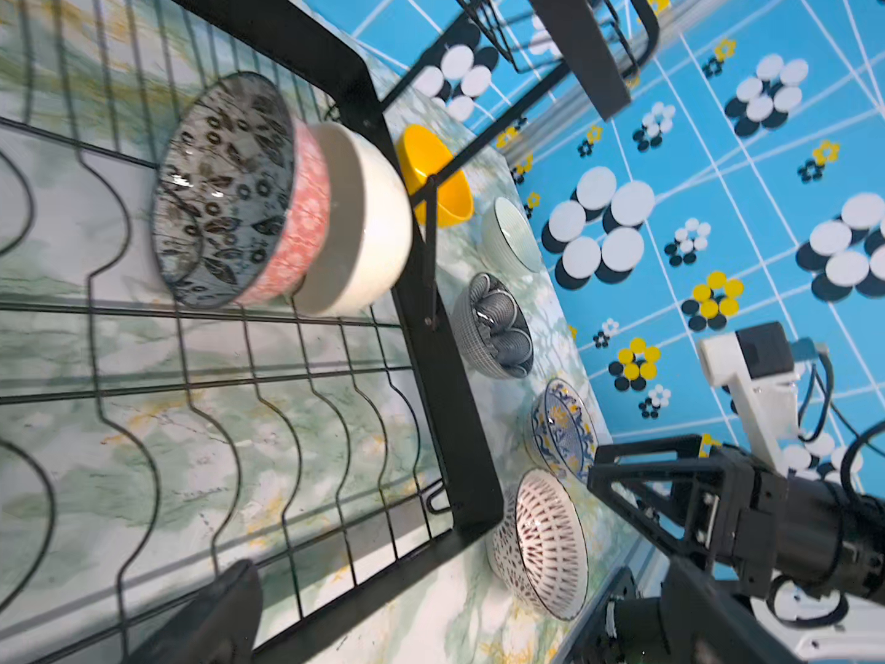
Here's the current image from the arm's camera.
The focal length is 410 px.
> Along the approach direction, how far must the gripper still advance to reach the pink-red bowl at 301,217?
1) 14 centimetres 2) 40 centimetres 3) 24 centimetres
1)
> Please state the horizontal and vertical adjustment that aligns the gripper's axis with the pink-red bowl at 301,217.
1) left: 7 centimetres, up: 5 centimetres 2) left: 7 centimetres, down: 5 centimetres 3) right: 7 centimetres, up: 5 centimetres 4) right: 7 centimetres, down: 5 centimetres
1)
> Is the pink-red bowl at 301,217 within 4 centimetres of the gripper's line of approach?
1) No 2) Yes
1)
